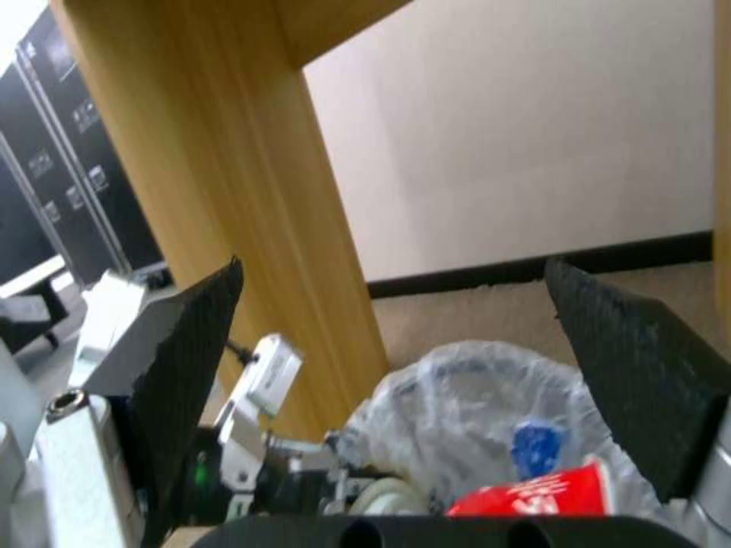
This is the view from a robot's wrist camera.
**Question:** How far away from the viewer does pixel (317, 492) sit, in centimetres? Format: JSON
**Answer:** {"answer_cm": 22.7}

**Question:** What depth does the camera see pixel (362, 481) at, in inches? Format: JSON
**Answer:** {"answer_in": 9.7}

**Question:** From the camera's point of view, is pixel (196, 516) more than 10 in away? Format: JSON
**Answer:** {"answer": false}

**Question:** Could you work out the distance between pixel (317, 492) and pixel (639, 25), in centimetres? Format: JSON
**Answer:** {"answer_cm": 80.5}

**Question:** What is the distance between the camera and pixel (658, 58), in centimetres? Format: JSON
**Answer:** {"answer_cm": 66.2}

